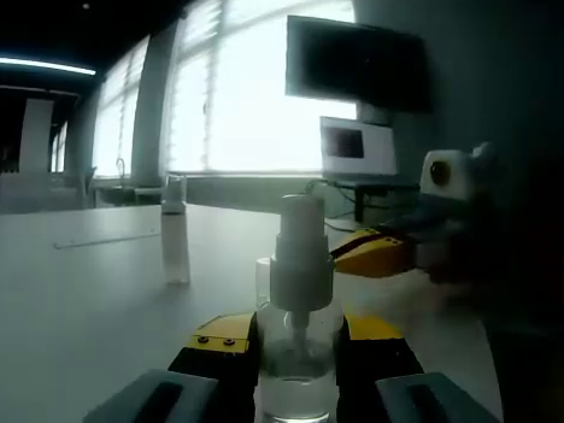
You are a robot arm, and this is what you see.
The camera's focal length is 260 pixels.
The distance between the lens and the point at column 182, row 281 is 10.7 inches.
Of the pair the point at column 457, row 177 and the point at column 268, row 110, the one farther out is the point at column 268, row 110.
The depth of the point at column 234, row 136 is 67.1 inches.
